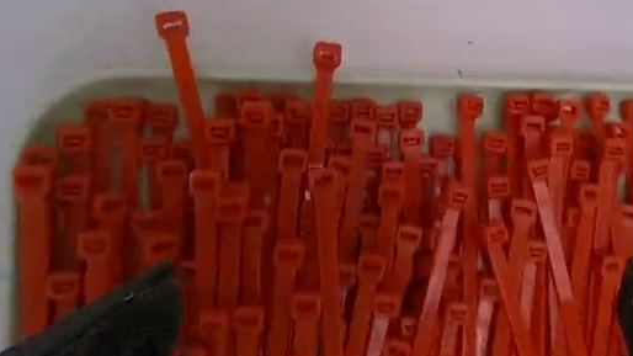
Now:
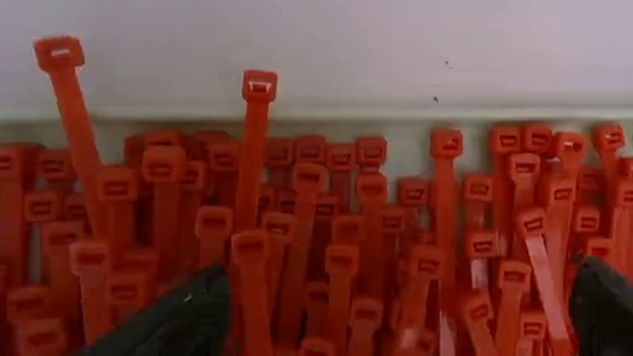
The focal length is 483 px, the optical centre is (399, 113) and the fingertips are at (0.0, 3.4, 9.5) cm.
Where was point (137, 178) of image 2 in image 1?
[235, 124]
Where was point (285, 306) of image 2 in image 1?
[344, 231]
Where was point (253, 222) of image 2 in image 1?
[322, 164]
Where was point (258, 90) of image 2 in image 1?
[326, 58]
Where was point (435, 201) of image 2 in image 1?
[461, 152]
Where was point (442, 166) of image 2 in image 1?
[467, 124]
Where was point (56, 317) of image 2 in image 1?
[169, 233]
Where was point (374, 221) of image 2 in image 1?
[413, 167]
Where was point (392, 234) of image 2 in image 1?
[426, 178]
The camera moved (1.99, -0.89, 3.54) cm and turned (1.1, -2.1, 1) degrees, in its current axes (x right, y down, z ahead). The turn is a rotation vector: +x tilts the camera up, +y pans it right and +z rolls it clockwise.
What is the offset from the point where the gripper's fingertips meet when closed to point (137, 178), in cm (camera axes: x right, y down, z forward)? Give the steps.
Same point in image 1: (235, 124)
Lens distortion: small
Without the rotation = (235, 124) rotated by (-1.1, 2.1, -1) degrees = (255, 136)
Disparity in x = 255 - 137 = 118 px
Pixels from centre = 255 - 399 = -144 px
Depth = (focal length * move right - pixels from centre * move ahead) / disparity = (483 * 1.99 - (-144) * 3.54) / 118 = (961.17 - (-509.76)) / 118 = 1470.93 / 118 = 12.5 cm
Right of the camera = (x - centre x) * depth / focal length = (137 - 399) * 12.5 / 483 = -6.8 cm
Down from the camera = (y - centre y) * depth / focal length = (178 - 113) * 12.5 / 483 = 1.7 cm
Offset = (right, down, depth) - fingertips = (-6.8, 1.7, 12.5) - (0.0, 3.4, 9.5) = (-6.8, -1.7, 3.0) cm
Between the fingers? no
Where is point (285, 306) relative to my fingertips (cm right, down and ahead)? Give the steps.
Same point in image 1: (344, 231)
Lens distortion: small
Without the rotation = (344, 231) rotated by (-1.1, 2.1, -1) degrees = (364, 241)
Disparity in x = 364 - 285 = 79 px
Pixels from centre = 364 - 399 = -35 px
Depth = (focal length * move right - pixels from centre * move ahead) / disparity = (483 * 1.99 - (-35) * 3.54) / 79 = (961.17 - (-123.9)) / 79 = 1085.07 / 79 = 13.7 cm
Right of the camera = (x - centre x) * depth / focal length = (285 - 399) * 13.7 / 483 = -3.2 cm
Down from the camera = (y - centre y) * depth / focal length = (306 - 113) * 13.7 / 483 = 5.5 cm
Offset = (right, down, depth) - fingertips = (-3.2, 5.5, 13.7) - (0.0, 3.4, 9.5) = (-3.2, 2.1, 4.2) cm
Between the fingers? no
